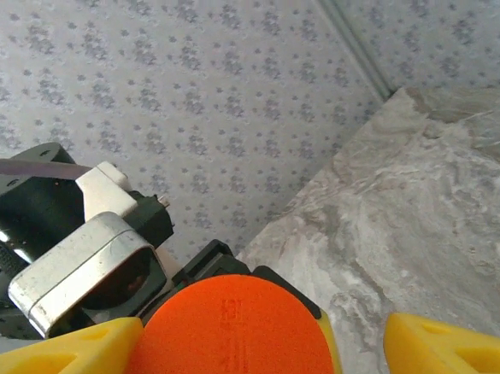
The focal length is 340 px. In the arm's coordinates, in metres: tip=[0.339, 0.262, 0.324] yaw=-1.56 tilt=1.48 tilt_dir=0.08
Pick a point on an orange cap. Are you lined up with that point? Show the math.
Orange cap: at (232, 343)
Where the gripper would land if lowered vertically: (264, 331)
Offset right in the picture ≈ -0.002 m
Offset up in the picture ≈ -0.008 m
Picture right, in the arm's axes = (cos(yaw), sin(yaw)) = (cos(-1.56), sin(-1.56)) = (0.011, -1.000)
Picture up, in the arm's axes = (-sin(yaw), cos(yaw)) = (1.000, 0.011)
Move = offset right × picture right + offset up × picture up = -0.002 × (0.011, -1.000) + (-0.008) × (1.000, 0.011) = (-0.008, 0.002) m
Target = tip + move = (0.339, 0.262) + (-0.008, 0.002) = (0.331, 0.264) m
Length of the move = √((-0.008)² + 0.002²) = 0.008 m
Lined up (within 0.02 m)? 0.008 < 0.02, so yes
